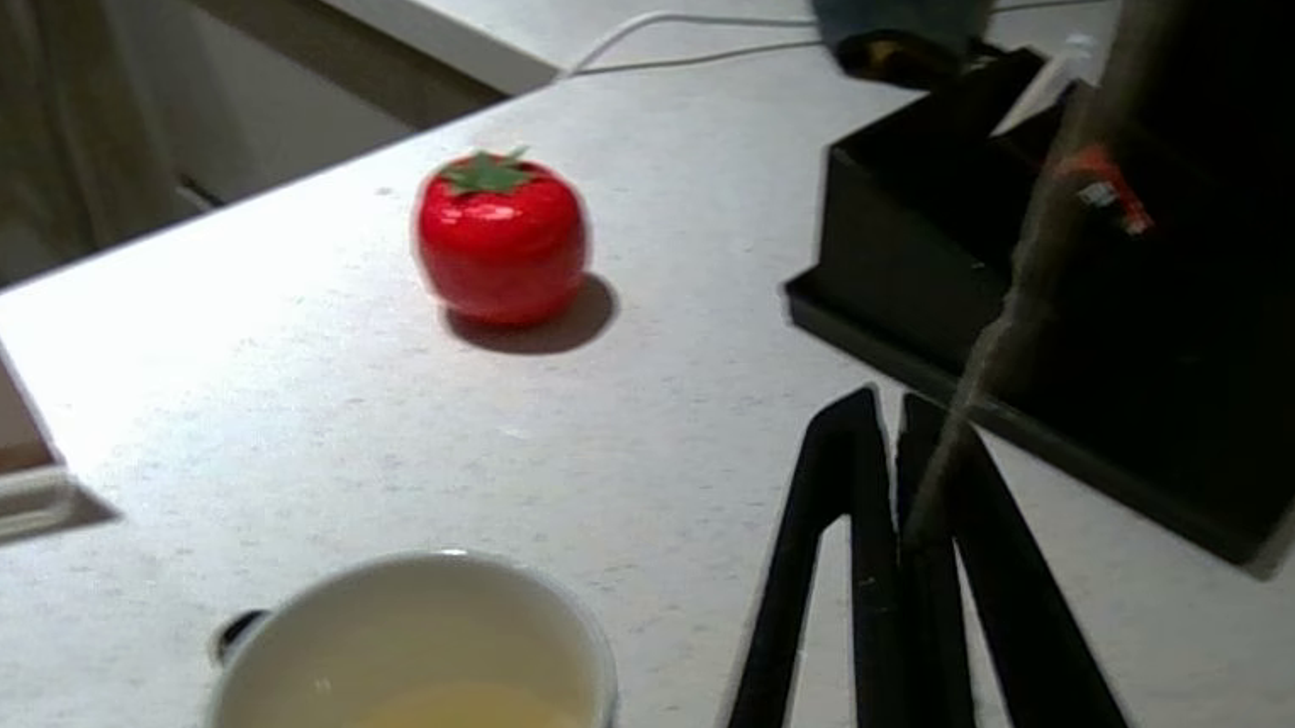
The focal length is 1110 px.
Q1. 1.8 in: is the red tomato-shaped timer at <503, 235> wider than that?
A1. Yes

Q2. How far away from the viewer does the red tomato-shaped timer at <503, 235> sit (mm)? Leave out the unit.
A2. 468

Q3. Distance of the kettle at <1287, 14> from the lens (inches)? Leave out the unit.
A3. 20.0

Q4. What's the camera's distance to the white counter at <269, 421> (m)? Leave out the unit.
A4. 0.454

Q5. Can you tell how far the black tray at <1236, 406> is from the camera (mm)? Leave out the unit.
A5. 488

